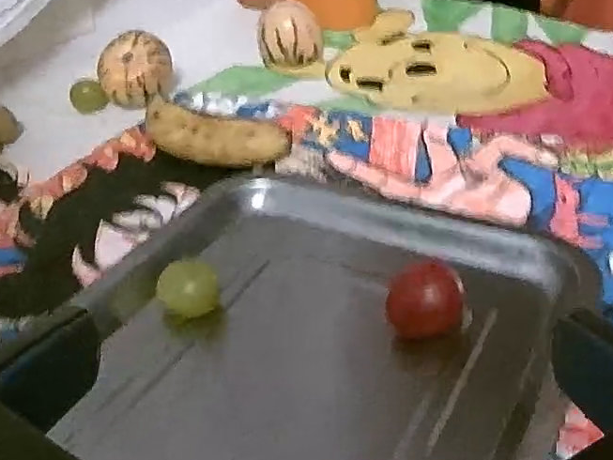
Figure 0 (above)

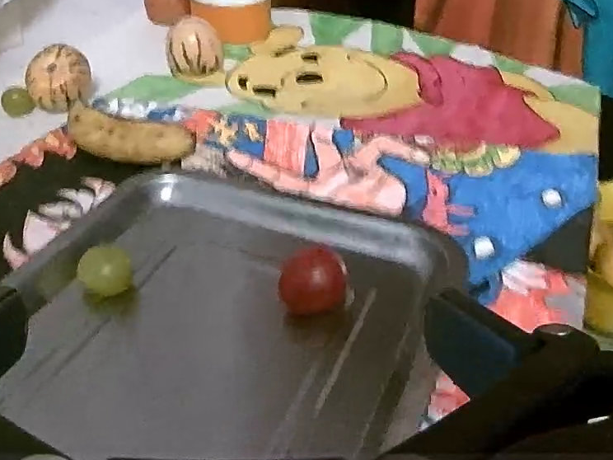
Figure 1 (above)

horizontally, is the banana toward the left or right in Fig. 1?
Left.
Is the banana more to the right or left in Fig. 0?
Left.
